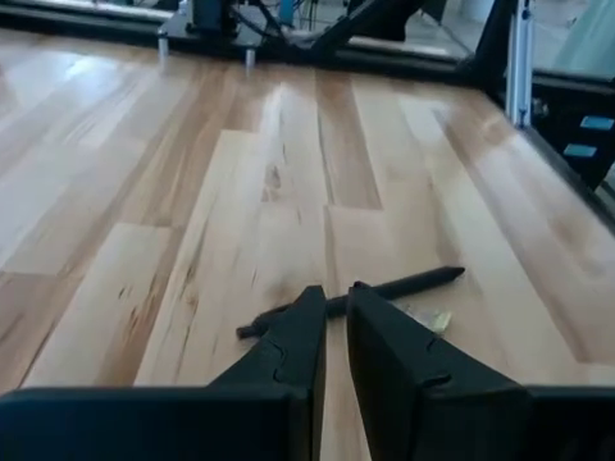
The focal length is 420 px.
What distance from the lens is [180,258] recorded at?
24.2cm

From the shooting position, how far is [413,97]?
506mm

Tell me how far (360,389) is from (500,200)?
298 mm

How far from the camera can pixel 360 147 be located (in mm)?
382

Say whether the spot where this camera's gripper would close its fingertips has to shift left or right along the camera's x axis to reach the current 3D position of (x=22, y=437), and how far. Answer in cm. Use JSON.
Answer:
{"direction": "left", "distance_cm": 3.4}

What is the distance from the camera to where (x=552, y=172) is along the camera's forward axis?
1.298 feet

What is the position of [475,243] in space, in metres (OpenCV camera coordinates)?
(0.117, 0.009, 0.289)

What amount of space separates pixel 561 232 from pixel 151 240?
0.295m

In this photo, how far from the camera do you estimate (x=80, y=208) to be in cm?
26.4

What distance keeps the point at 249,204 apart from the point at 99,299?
0.385ft

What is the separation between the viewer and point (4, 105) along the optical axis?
0.358 meters

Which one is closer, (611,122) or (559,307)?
(559,307)

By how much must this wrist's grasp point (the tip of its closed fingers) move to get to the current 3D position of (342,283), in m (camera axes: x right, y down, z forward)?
(0.011, 0.011, 0.134)

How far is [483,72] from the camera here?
0.547 metres

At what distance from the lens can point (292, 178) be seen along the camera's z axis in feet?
1.068

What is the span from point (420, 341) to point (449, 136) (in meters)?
0.396

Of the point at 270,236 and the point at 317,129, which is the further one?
the point at 317,129

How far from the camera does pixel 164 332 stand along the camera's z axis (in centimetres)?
20.1

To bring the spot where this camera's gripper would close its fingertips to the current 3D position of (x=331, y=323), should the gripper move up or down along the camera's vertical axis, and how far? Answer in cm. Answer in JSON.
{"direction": "down", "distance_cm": 2.9}

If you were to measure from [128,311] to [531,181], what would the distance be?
348mm

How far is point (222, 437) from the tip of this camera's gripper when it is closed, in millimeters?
76

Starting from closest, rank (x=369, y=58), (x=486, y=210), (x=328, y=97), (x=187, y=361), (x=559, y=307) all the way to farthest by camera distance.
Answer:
(x=187, y=361) → (x=559, y=307) → (x=486, y=210) → (x=328, y=97) → (x=369, y=58)

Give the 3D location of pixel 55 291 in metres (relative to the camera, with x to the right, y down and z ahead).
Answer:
(-0.130, 0.031, 0.211)

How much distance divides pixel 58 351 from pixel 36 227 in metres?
0.096

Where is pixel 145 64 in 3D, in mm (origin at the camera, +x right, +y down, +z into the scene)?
(-186, -190, 474)

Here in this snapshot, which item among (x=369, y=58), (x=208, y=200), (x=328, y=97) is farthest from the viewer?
(x=369, y=58)

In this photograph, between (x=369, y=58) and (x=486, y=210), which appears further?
(x=369, y=58)
